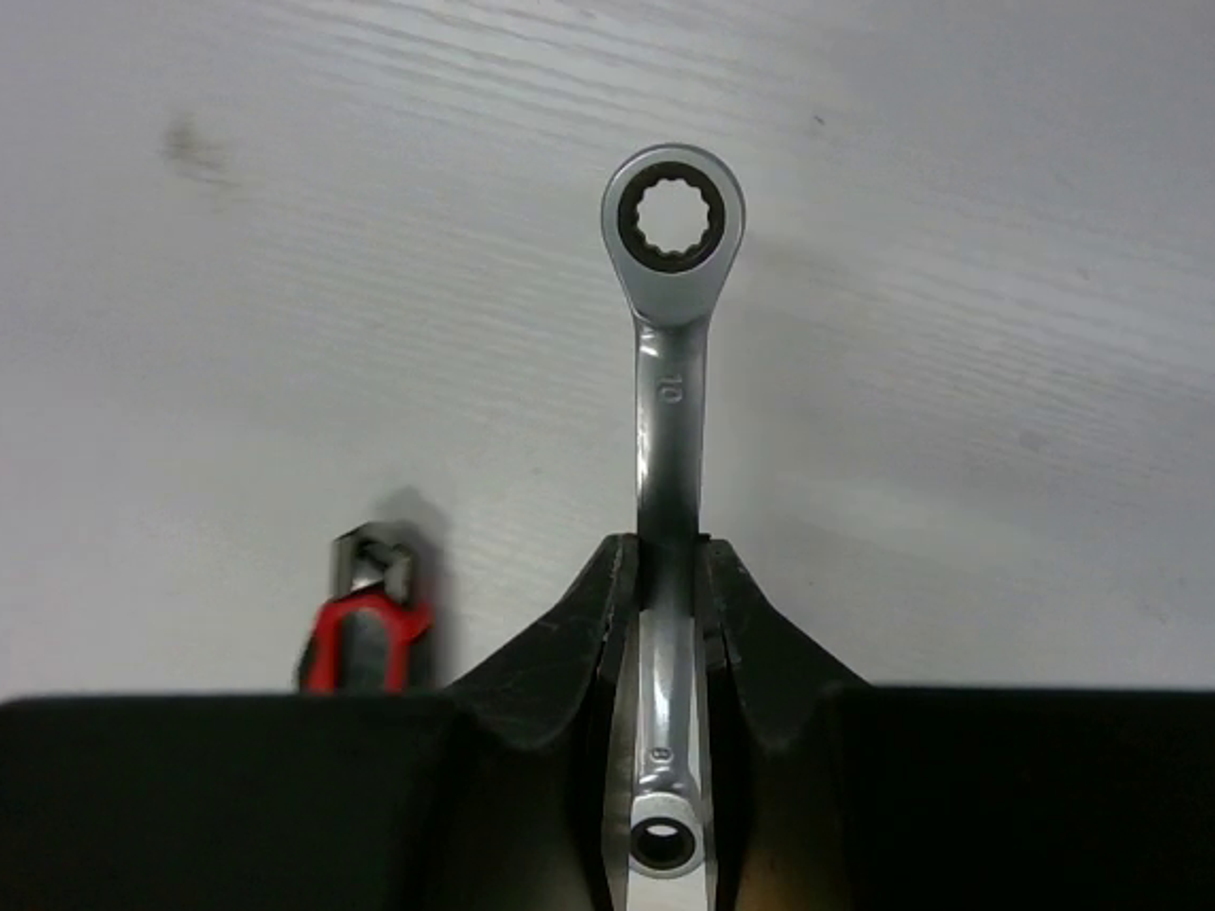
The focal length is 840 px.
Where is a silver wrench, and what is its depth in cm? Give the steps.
Position in the image: (670, 287)
Endpoints: (672, 145), (672, 875)
Span in the image = 875 − 145 = 730 px
True span ≈ 11.8 cm
Depth = focal length × true span ÷ span in the image = 840 × 11.8 ÷ 730 = 13.6 cm
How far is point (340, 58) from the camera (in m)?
0.180
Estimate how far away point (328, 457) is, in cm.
20.3
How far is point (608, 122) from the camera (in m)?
0.178
